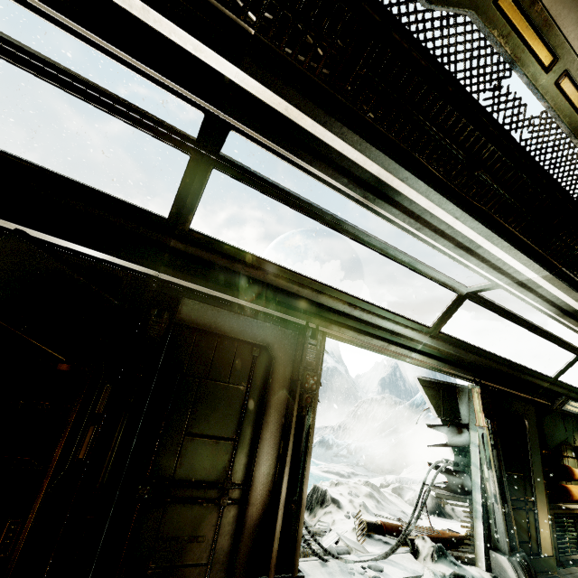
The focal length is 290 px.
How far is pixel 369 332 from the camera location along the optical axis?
3.83 meters

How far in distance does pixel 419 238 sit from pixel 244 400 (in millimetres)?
2453

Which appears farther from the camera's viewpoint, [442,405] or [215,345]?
[442,405]

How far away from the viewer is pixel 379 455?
1709cm

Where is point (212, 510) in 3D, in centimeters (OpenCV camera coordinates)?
(-69, 202, 263)

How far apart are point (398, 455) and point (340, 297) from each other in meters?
17.2

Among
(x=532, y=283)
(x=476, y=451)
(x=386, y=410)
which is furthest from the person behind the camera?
(x=386, y=410)

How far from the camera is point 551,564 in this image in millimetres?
4742

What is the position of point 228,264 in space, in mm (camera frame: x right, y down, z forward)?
(-613, -250, 2904)

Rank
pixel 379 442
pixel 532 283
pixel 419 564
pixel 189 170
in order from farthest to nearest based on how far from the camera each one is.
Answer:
pixel 379 442, pixel 419 564, pixel 532 283, pixel 189 170

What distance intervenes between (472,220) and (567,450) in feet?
24.4

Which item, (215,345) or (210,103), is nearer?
(210,103)

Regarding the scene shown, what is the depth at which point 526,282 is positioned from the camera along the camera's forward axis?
336 centimetres

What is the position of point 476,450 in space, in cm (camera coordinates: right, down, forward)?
(308, 265, 475)

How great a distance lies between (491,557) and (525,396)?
9.39ft

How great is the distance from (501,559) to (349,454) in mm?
14927

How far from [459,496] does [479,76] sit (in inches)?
232

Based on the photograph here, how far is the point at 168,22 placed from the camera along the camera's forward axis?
155 centimetres

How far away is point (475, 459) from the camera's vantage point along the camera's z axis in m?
4.73

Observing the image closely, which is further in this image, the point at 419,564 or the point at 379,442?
the point at 379,442

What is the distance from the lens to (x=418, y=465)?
15.5 m

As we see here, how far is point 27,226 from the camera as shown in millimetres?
2352

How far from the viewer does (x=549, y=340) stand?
4887 millimetres
